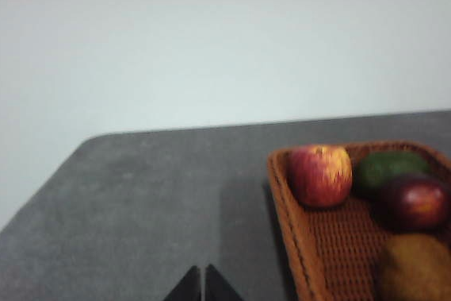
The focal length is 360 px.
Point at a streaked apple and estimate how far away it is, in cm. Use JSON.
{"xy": [320, 175], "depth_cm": 38.7}
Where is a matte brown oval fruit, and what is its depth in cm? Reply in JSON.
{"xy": [413, 275], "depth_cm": 25.9}
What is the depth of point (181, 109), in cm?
73.0
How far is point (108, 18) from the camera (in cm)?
65.4
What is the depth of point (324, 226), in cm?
39.2
